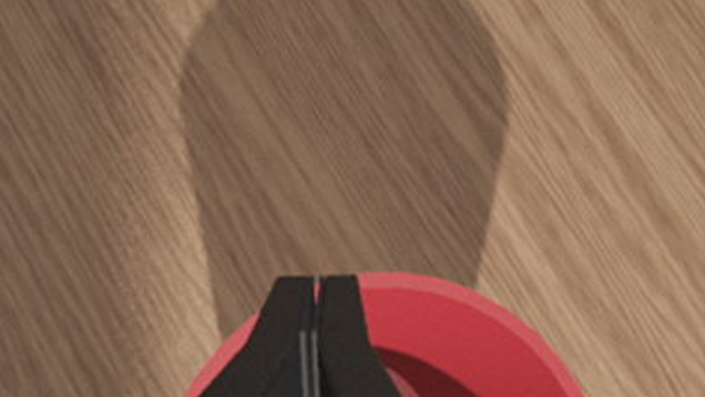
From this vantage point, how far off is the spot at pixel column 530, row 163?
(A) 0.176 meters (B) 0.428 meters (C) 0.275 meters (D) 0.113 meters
C
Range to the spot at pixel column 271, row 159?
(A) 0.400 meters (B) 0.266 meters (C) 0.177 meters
B
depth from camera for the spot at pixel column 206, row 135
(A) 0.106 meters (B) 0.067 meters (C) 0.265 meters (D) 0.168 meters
C
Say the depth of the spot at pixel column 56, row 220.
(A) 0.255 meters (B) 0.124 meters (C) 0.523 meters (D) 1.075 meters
A
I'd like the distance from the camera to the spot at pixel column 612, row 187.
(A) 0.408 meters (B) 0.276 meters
B
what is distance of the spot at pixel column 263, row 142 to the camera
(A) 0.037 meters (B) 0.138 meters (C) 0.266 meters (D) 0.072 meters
C
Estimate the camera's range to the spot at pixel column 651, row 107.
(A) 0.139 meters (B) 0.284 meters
B
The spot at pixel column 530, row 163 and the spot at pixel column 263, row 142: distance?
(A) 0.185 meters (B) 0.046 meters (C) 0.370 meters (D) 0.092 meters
D
